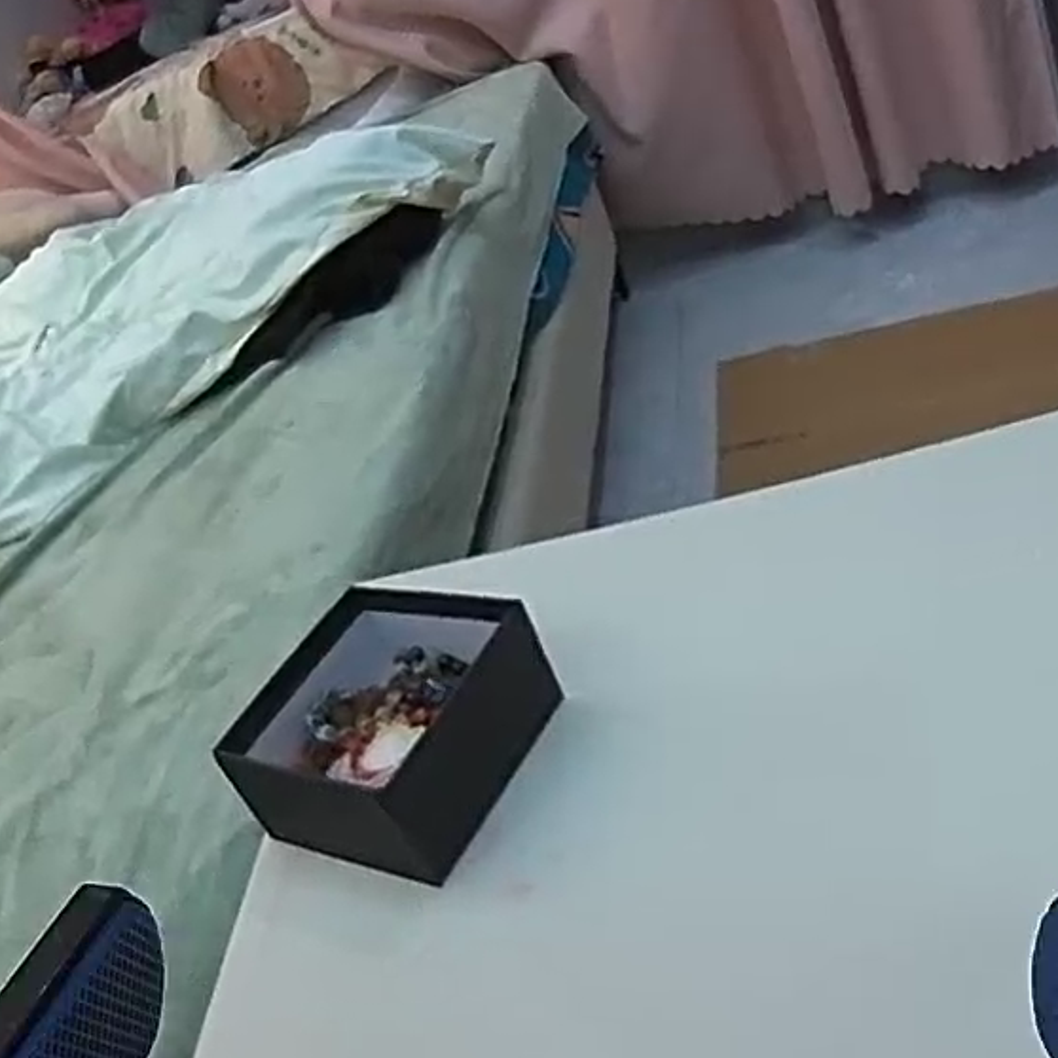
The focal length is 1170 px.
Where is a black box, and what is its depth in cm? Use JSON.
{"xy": [410, 818], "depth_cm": 44.7}
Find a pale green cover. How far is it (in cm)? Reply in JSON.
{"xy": [10, 742], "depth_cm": 66.7}
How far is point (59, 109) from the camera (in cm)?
208.6
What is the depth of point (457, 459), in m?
0.912
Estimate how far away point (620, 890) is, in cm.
43.3
